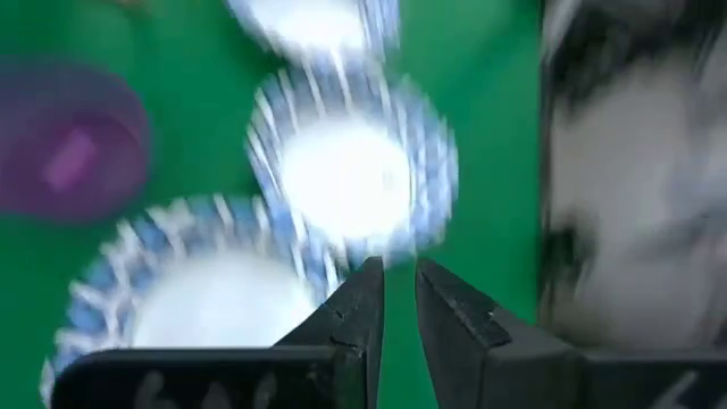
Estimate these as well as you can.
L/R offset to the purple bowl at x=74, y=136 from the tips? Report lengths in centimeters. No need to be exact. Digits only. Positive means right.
-23

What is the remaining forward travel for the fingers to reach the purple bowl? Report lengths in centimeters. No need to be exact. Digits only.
18

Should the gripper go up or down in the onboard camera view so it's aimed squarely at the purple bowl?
up

